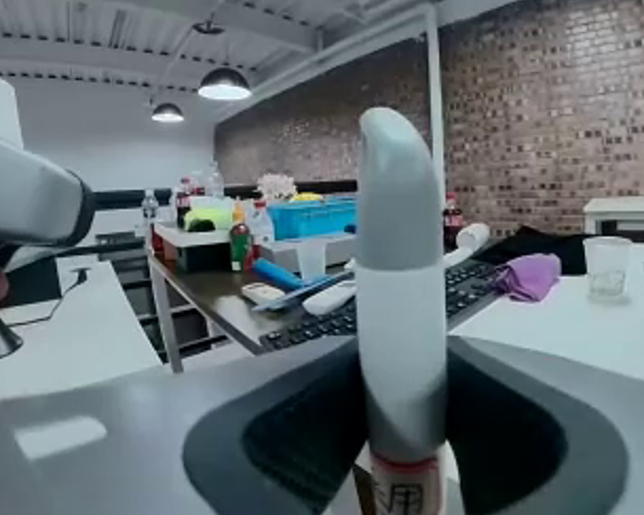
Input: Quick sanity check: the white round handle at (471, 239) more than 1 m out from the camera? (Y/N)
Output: N
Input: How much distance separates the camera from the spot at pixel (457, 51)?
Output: The spot at pixel (457, 51) sits about 2.12 m away.
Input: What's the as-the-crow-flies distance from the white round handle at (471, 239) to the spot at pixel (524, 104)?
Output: About 1.82 m, straight-line.
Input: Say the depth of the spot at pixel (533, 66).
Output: 1.67 m.
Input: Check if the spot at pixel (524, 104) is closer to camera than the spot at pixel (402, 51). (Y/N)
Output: Y
